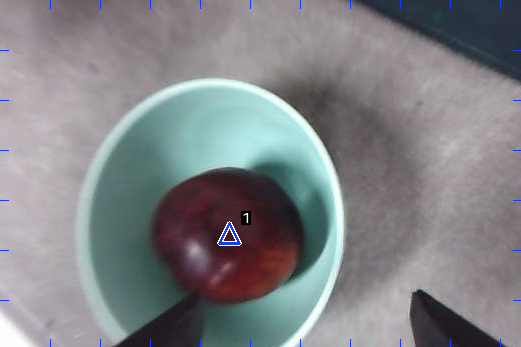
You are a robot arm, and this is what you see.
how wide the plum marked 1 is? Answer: 5.8 cm
